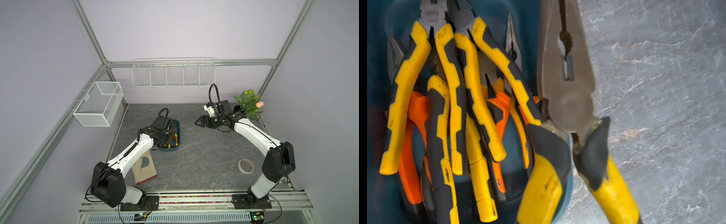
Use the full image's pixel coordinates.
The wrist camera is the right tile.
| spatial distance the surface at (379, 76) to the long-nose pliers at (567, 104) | 0.186 meters |
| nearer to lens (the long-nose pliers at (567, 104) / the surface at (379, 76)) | The long-nose pliers at (567, 104) |
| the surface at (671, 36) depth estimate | 0.313 meters |
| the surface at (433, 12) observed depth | 0.190 meters |
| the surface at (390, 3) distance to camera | 0.200 meters |
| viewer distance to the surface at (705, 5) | 0.335 meters |
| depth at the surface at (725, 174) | 0.321 meters |
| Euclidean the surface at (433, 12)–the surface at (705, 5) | 0.342 meters |
